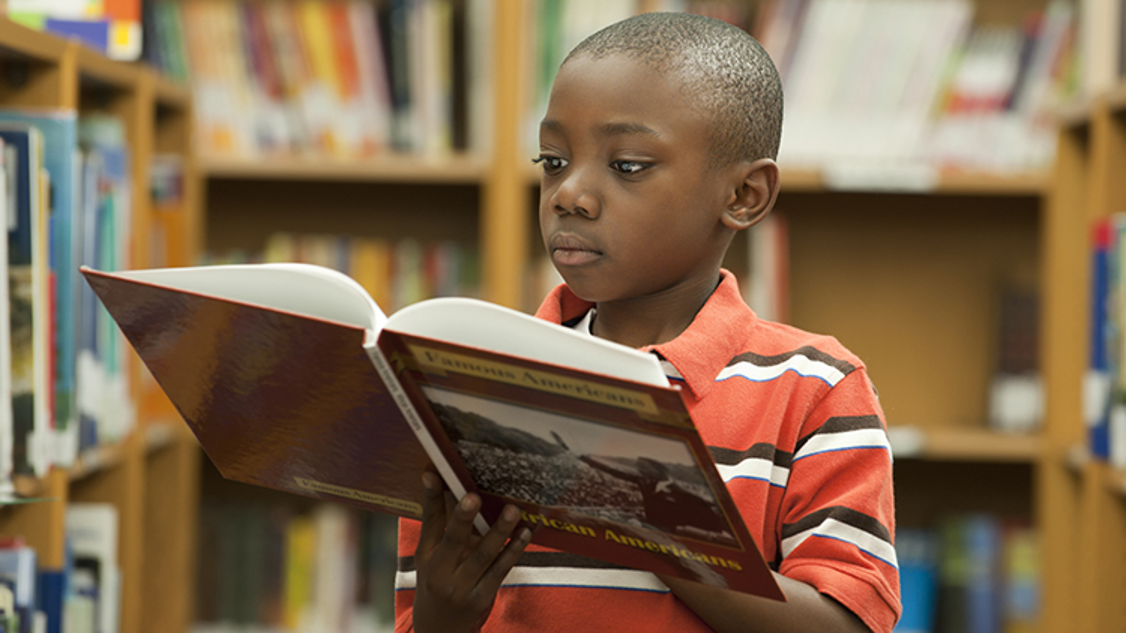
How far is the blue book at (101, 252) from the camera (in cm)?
292.6
